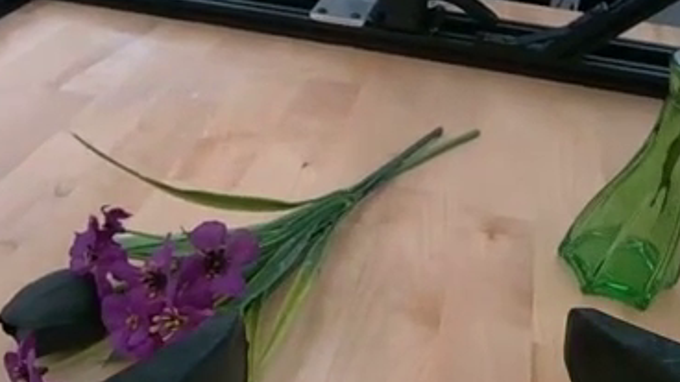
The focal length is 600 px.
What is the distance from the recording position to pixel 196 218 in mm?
357

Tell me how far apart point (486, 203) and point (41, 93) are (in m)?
0.34

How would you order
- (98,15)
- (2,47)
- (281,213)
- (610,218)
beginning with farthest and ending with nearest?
1. (98,15)
2. (2,47)
3. (281,213)
4. (610,218)

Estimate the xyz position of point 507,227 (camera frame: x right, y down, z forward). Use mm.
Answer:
(103, 23, 365)

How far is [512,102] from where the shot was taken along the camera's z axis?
0.49m

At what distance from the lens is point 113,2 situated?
1.959ft

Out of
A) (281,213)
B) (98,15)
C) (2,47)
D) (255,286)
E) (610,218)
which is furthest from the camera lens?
(98,15)

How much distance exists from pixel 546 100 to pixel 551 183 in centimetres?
12.0

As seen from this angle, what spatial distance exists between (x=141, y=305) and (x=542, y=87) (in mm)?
402

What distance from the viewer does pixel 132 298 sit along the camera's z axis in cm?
23.6

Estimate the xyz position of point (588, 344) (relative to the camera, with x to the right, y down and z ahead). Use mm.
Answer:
(41, 25, 95)

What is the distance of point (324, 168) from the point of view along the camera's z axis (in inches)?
15.91

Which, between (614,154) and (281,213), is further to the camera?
(614,154)

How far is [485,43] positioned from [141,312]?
0.40 meters

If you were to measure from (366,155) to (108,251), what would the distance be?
0.20m

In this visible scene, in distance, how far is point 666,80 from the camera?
504 millimetres

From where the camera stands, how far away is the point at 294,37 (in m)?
0.57

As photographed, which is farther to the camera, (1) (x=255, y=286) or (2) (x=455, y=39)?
(2) (x=455, y=39)

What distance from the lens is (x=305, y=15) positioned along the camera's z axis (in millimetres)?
561

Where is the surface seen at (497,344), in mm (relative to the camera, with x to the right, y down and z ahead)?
(79, 77, 292)

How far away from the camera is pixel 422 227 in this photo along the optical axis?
36.1 cm

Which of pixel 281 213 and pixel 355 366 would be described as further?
pixel 281 213

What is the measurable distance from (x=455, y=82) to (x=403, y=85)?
4.7 centimetres
